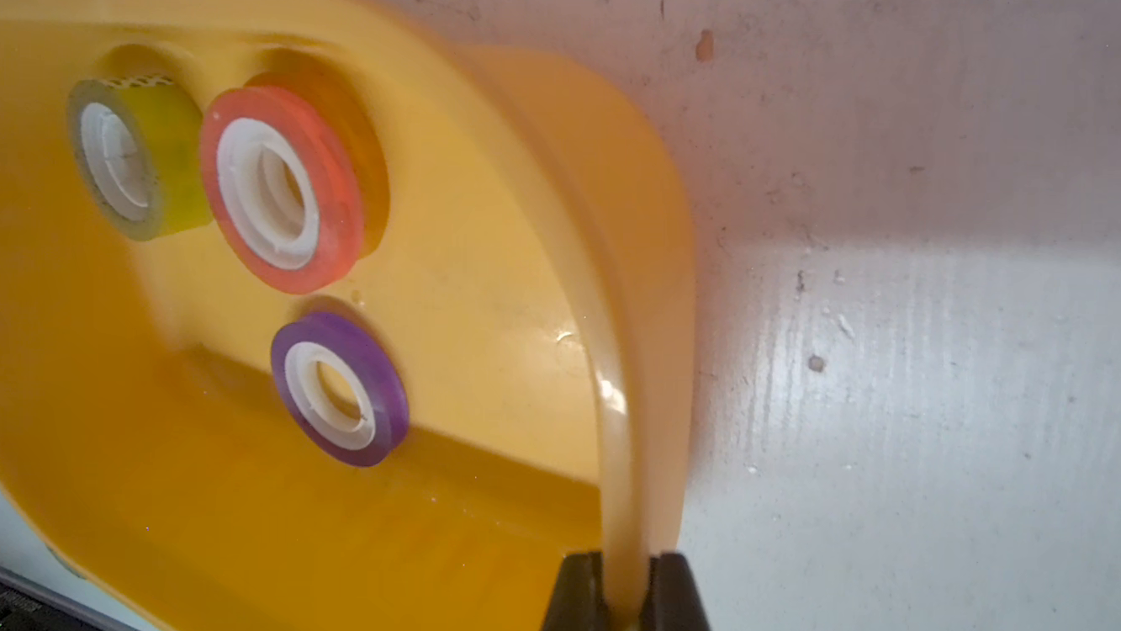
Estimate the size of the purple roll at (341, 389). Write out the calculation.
Physical size: about 5.1 cm
Edges: (302, 317), (380, 460)
Apparent size = sqrt((380 - 302)^2 + (460 - 317)^2) = 163 px
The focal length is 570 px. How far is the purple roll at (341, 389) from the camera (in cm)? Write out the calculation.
Distance = focal length * physical size / apparent size = 570 * 5.1 / 163 = 17.8 cm
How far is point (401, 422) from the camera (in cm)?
19.3
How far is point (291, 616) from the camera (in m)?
0.17
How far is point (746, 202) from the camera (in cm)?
13.8
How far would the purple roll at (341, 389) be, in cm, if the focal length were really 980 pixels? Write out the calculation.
Distance = focal length * physical size / apparent size = 980 * 5.1 / 163 = 30.7 cm
